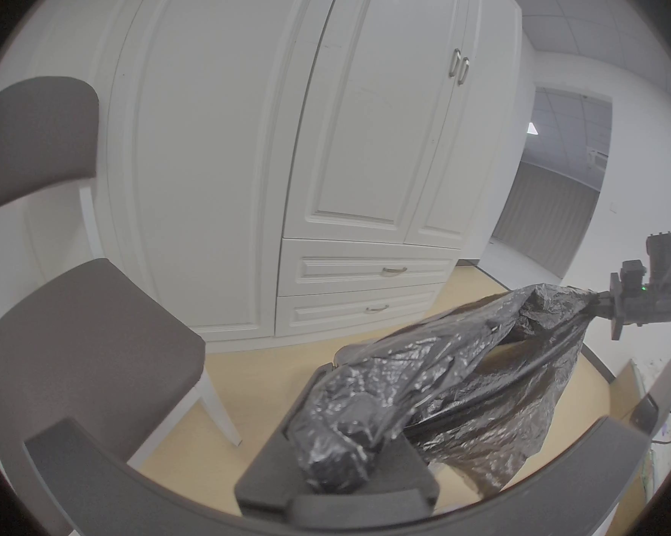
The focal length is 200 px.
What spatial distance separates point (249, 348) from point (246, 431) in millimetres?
283

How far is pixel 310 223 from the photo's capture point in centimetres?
47.3

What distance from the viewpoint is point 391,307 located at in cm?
81.8

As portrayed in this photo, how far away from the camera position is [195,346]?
18.4 centimetres

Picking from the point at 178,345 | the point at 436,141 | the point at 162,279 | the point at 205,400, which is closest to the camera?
the point at 178,345

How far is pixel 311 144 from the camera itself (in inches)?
14.58

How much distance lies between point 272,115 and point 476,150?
67.7cm

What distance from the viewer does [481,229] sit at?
181.2 centimetres

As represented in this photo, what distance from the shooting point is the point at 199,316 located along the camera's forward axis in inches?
19.10

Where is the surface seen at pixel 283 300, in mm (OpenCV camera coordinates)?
(-156, 98, 570)

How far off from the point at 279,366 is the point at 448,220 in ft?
2.682

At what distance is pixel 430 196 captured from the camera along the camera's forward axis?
22.56 inches

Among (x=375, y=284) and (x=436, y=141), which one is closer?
(x=436, y=141)

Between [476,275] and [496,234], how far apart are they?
415.1 cm

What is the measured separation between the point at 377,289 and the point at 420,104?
0.601m

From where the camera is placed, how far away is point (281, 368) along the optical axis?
621 millimetres

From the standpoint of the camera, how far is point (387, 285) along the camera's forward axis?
71.8 cm

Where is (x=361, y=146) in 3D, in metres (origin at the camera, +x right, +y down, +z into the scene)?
(0.060, -0.284, 0.411)

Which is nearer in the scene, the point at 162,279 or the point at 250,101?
the point at 250,101

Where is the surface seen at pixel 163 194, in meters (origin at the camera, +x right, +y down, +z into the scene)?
(-0.349, -0.149, 0.301)

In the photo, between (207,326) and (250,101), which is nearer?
(250,101)

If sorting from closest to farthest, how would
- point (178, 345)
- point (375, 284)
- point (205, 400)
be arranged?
point (178, 345)
point (205, 400)
point (375, 284)

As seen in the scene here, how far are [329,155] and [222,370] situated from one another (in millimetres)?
711
